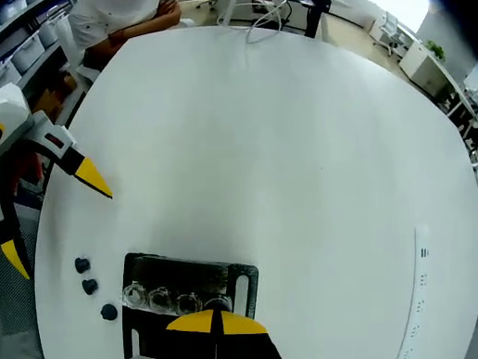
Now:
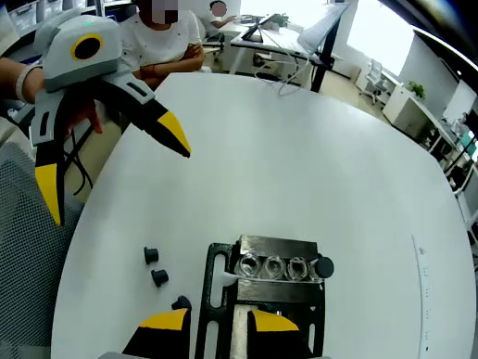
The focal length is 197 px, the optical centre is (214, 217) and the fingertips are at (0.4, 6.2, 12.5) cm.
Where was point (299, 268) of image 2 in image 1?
[191, 306]
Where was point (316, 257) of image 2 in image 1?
[217, 296]
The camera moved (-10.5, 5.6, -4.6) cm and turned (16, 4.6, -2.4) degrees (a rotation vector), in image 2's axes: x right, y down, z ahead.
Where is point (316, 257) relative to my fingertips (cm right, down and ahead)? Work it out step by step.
Match in image 1: (217, 296)
Lens distortion: too large to triangulate
Depth by eye ~ 16.4 cm
Right of the camera ~ 9.5 cm
Down from the camera ~ 3.7 cm
Offset = (right, down, depth) - fingertips = (9.5, 3.7, 16.4) - (0.4, 6.2, 12.5) = (9.1, -2.5, 3.9) cm
Would the fingertips close on that exact spot? no
